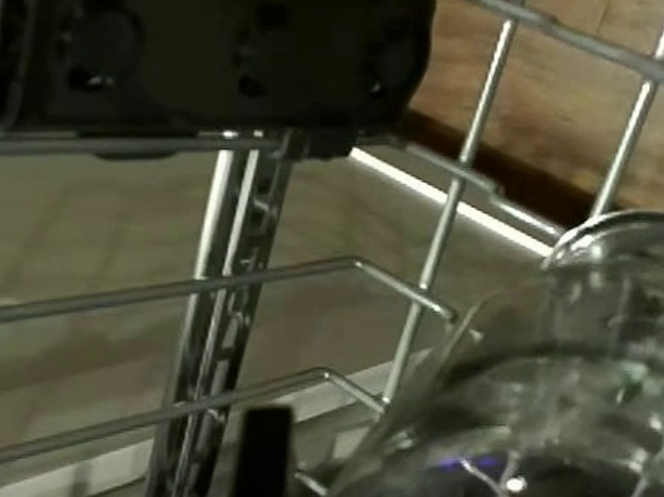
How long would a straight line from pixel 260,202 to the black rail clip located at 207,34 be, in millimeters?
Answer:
69 millimeters
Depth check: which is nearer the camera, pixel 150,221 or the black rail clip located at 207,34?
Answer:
the black rail clip located at 207,34
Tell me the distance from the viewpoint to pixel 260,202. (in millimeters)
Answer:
323 millimeters
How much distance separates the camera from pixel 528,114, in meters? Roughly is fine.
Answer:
0.99 meters
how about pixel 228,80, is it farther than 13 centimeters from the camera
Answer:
yes
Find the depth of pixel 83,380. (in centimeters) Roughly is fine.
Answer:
47 centimeters
